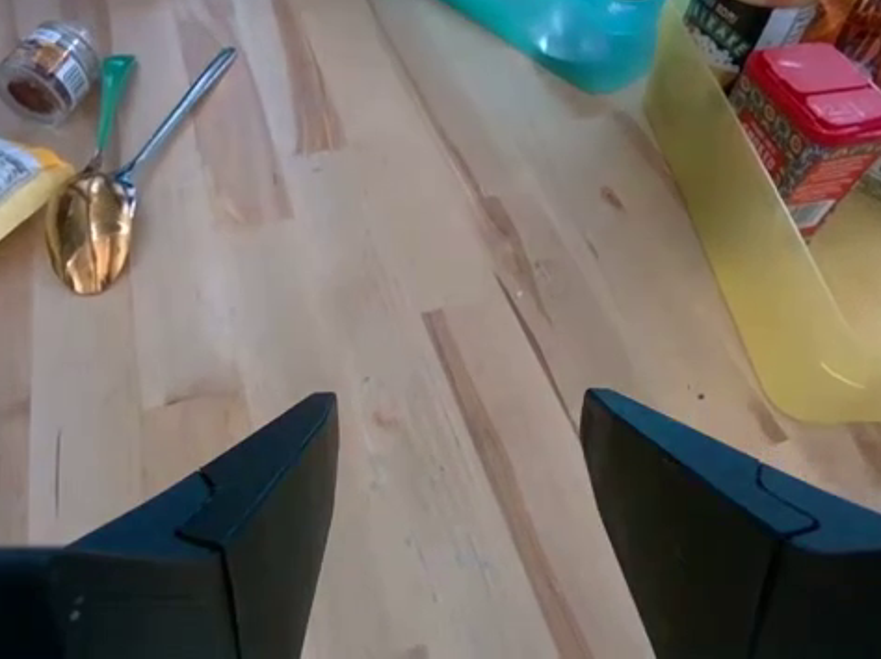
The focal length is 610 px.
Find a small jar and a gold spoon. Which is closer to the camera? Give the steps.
Small jar: at (45, 69), depth ≈ 34.2 cm
Gold spoon: at (95, 225), depth ≈ 30.4 cm
Comparison: 30.4 < 34.2
Closer: gold spoon
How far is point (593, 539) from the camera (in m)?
0.237
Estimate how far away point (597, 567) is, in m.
0.231
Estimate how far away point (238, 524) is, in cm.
6.3
